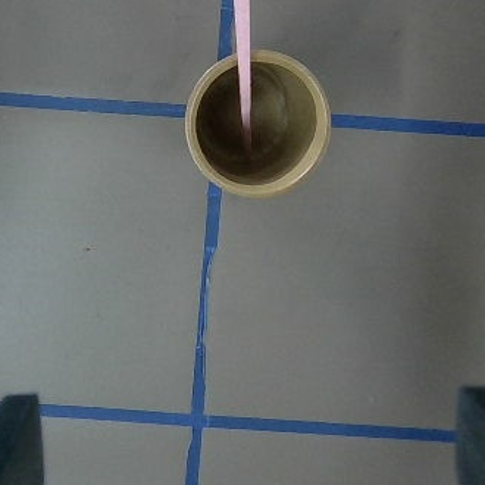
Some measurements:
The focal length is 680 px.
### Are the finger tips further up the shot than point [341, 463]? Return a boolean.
true

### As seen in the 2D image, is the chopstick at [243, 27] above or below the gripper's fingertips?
above

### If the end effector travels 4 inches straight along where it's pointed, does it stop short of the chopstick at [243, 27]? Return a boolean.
true

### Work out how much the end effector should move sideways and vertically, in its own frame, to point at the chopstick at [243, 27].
0.5 inches to the right; 4.0 inches up

